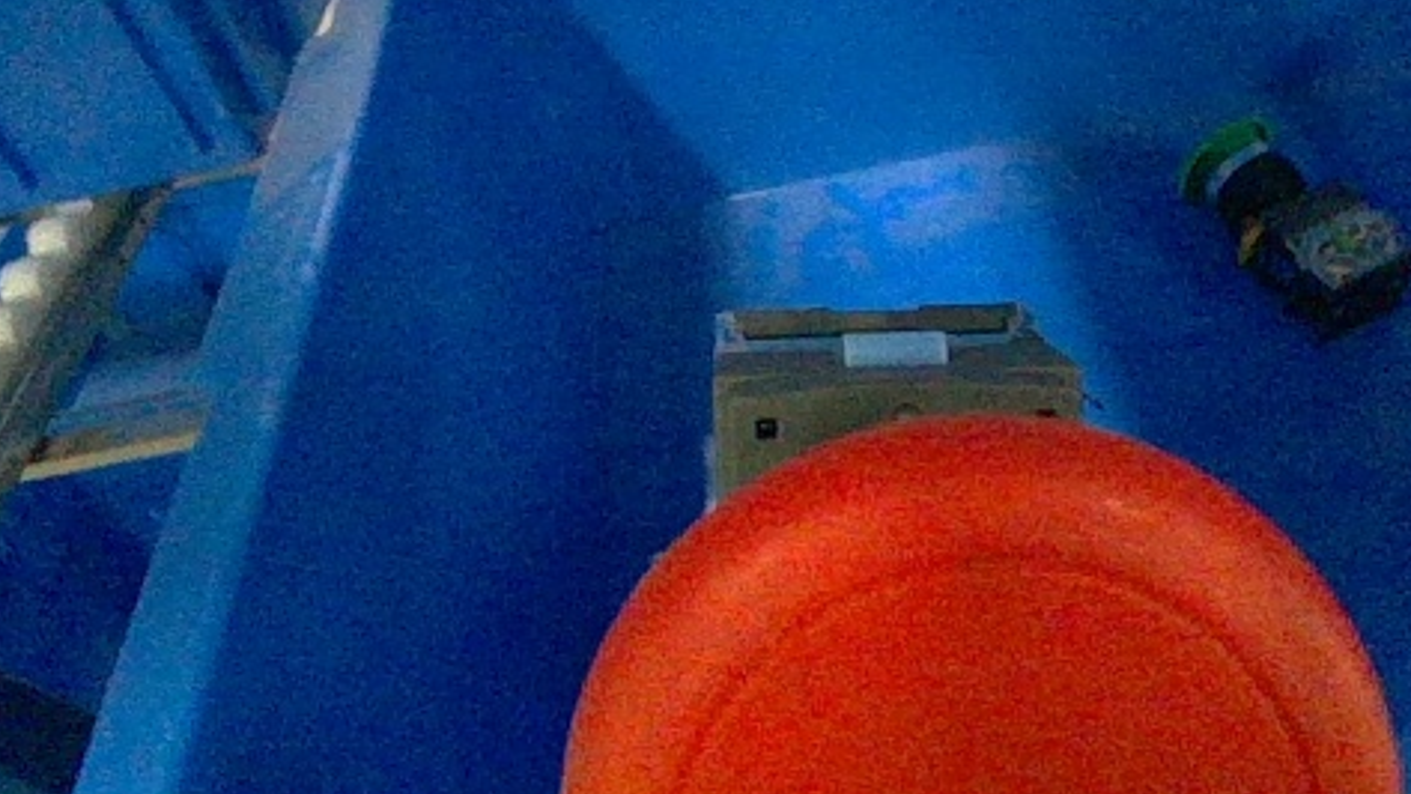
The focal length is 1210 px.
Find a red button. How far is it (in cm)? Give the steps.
Position in the image: (976, 762)
Endpoints: (574, 722), (1391, 722)
Span in the image = 1391 - 574 = 817 px
Real span ≈ 4.5 cm
Distance from the camera = focal length * real span / span in the image = 1210 * 4.5 / 817 = 6.7 cm
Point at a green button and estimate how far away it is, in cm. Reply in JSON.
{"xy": [1290, 225], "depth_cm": 38.1}
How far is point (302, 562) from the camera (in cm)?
20.4
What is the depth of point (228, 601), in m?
0.182
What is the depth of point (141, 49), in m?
0.574
